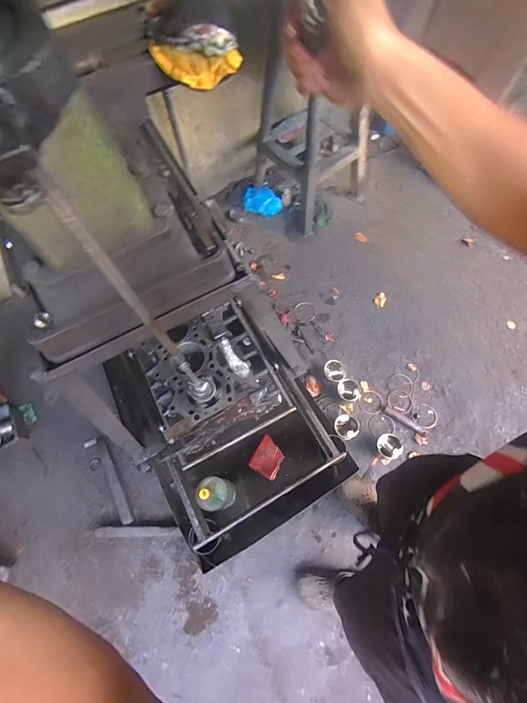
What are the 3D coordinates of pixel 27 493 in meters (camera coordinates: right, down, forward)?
(-0.911, 0.547, 1.278)

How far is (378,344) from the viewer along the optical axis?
144.3 centimetres

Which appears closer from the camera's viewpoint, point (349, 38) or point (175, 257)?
point (349, 38)

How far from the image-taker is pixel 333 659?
3.521 feet

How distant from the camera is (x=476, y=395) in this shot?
1.354m

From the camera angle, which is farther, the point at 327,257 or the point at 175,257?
the point at 327,257

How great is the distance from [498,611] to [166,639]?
1266 millimetres

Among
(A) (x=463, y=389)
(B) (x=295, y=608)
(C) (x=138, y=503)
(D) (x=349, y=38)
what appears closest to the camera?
(D) (x=349, y=38)

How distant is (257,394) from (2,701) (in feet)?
3.009

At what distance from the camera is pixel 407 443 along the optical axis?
1.278 meters

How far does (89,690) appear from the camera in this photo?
4.87 inches

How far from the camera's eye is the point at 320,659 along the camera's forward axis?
1.072 metres

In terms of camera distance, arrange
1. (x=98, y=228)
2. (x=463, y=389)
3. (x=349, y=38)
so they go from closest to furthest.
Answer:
1. (x=349, y=38)
2. (x=98, y=228)
3. (x=463, y=389)

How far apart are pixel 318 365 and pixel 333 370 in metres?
0.064

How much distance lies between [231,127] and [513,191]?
1.557 m

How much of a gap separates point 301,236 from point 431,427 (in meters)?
1.028

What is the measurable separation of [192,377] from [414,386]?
39.53 inches

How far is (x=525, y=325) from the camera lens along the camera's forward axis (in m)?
1.424

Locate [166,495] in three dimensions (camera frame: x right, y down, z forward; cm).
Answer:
(-34.5, 51.6, 118.3)

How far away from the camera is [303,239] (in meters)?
1.603

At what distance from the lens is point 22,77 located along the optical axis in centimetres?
16.7

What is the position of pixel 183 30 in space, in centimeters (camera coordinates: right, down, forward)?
(-13.5, -54.5, 56.2)

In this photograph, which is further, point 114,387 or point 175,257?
point 114,387
